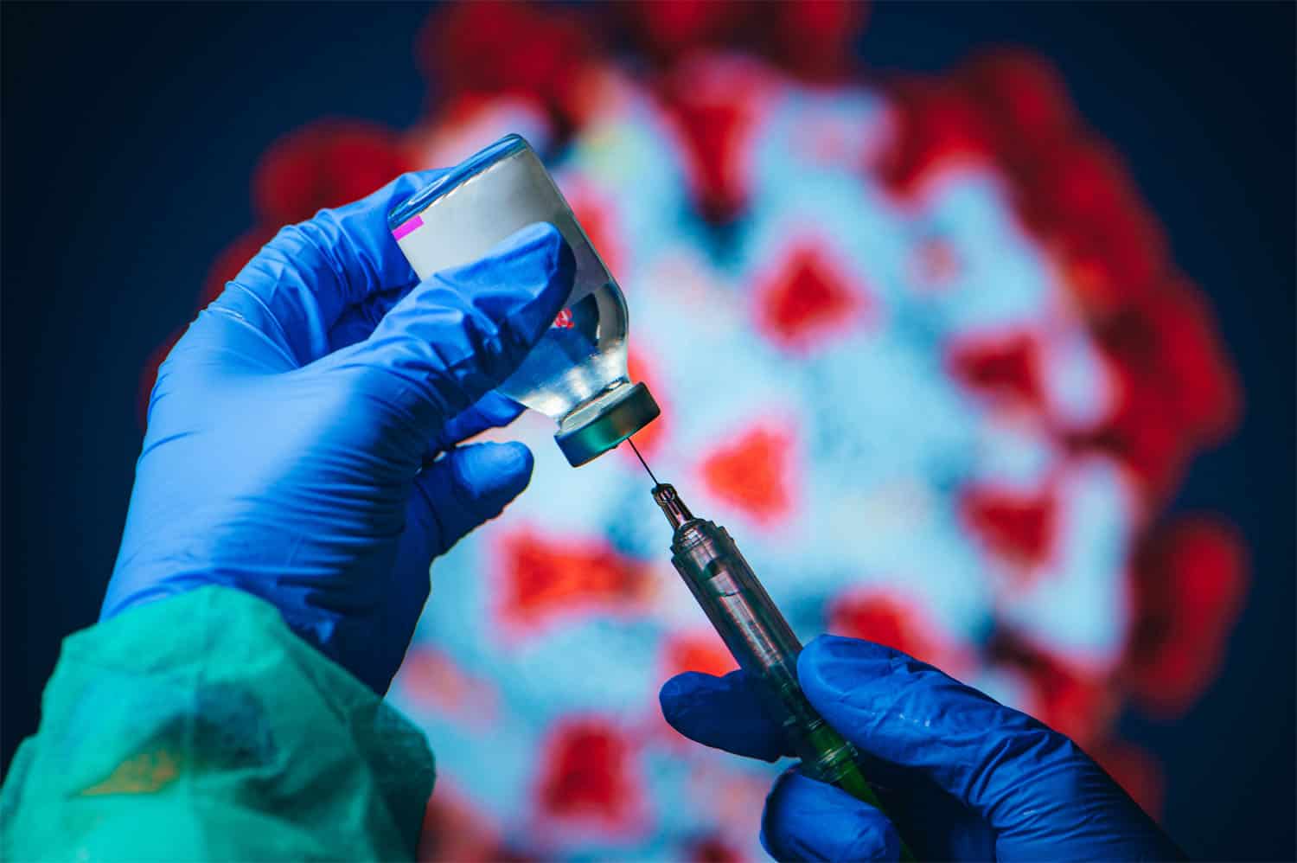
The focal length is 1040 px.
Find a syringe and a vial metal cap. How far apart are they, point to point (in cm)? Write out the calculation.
Syringe: pixel (760, 640), depth ~ 20.2 cm
Vial metal cap: pixel (606, 423), depth ~ 19.4 cm
Difference across the image ~ 5.2 cm
Depth difference = 20.2 - 19.4 = 0.8 cm
Straight-line distance = sqrt(difference across the image**2 + depth difference**2) = sqrt(5.2**2 + 0.8**2) = 5.3 cm
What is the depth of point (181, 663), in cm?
15.2
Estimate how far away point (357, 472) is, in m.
0.183
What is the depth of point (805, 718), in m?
0.207
